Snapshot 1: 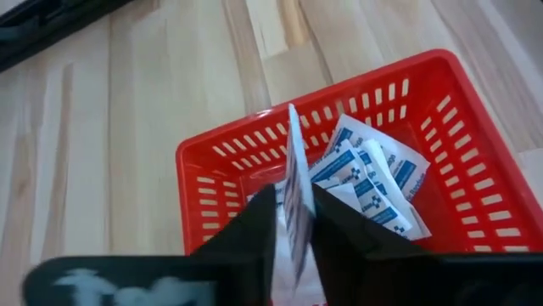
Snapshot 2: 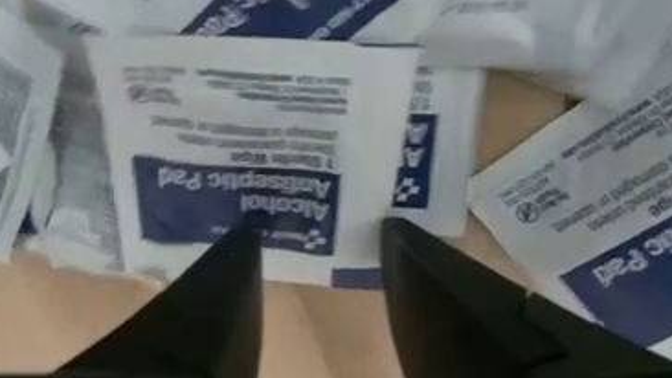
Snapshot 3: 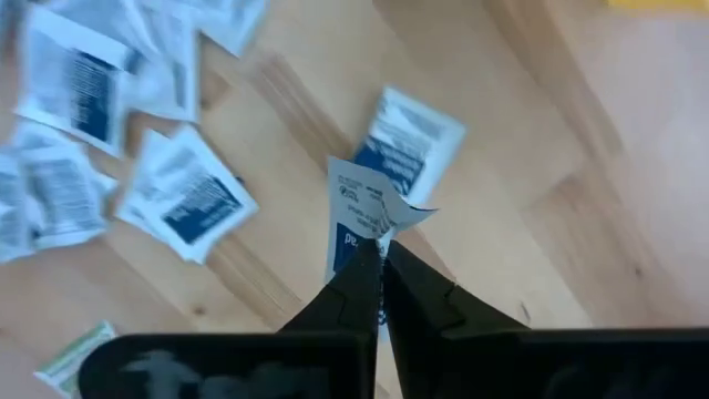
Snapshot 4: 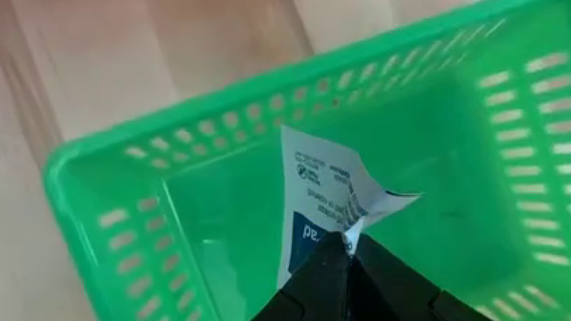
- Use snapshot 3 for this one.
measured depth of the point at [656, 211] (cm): 17.8
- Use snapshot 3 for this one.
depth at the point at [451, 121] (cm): 16.6
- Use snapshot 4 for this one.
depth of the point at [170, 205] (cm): 16.8
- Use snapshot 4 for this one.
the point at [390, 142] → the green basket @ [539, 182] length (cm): 5.5
